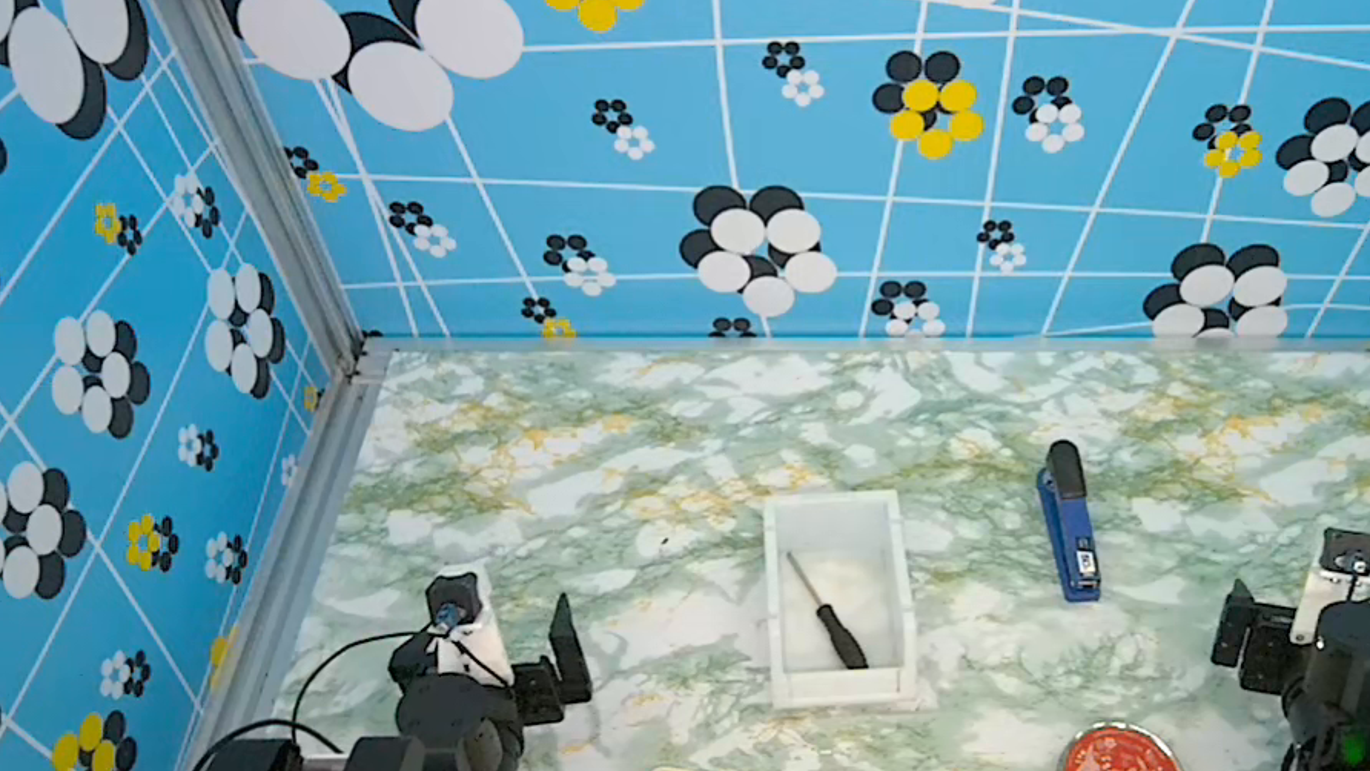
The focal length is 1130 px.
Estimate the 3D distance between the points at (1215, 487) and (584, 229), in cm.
68.7
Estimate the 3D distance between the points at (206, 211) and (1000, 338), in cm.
79.8
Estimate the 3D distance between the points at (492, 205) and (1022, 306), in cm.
56.6
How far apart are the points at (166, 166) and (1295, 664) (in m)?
0.995
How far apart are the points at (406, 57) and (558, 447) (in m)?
0.388
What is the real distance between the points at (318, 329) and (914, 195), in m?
0.652
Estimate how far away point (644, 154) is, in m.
1.092
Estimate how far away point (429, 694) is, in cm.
72.7
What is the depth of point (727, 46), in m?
1.004
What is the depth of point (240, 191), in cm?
106.5
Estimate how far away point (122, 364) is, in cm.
89.2
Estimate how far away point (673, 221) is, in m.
1.144
